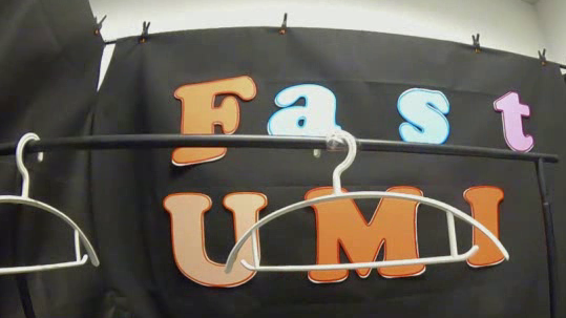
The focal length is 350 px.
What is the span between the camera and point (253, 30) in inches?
51.57

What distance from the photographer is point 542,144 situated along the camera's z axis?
44.29 inches

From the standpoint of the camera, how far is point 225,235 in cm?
98.4

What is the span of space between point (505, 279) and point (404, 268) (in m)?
0.40

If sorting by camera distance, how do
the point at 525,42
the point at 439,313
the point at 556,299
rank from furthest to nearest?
1. the point at 525,42
2. the point at 439,313
3. the point at 556,299

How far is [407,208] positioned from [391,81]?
0.56 meters

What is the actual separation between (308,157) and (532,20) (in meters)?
2.81

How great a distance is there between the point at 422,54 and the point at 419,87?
211 mm

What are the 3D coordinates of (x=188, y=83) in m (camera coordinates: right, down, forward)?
(-0.371, -0.316, 1.203)

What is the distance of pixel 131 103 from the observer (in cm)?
117.6

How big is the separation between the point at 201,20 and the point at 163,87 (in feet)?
3.90

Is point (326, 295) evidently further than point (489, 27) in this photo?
No

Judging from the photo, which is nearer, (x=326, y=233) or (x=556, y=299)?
(x=556, y=299)

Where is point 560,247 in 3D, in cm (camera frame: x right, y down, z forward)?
(107.8, 39.1, 94.9)

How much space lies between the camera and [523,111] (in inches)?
46.29

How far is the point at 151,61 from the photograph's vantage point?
125.7 cm

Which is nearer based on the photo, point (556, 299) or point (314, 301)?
point (556, 299)

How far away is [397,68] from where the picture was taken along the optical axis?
1.23 m

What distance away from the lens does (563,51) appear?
1.78 m

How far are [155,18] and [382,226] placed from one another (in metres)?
2.12

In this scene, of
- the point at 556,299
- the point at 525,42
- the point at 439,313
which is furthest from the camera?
the point at 525,42

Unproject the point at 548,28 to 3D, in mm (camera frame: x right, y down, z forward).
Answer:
(2050, -1373, 1972)

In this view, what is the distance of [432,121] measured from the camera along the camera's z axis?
45.13 inches
